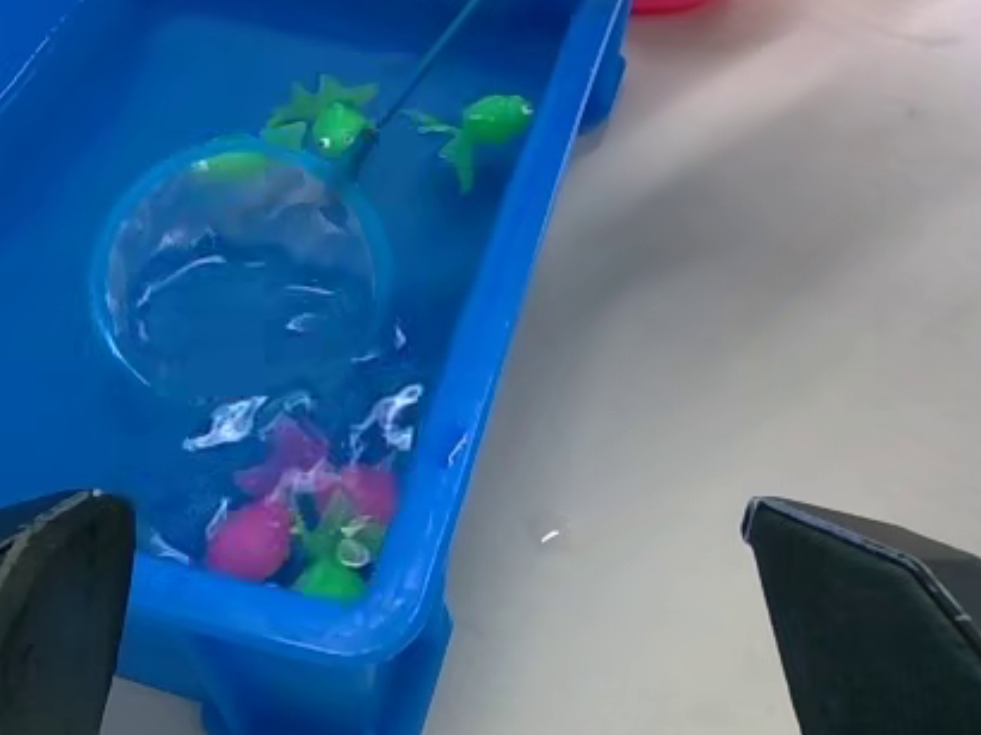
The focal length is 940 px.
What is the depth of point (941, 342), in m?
0.287
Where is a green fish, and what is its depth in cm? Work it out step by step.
Pixel: (495, 120)
Edges: (439, 151), (514, 96)
Span in the image = √((514 - 439)² + (151 - 96)²) = 93 px
Actual span ≈ 2.9 cm
Distance from the camera = focal length × actual span / span in the image = 940 × 2.9 / 93 = 29.3 cm
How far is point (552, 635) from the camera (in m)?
0.223
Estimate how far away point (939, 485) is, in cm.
25.8
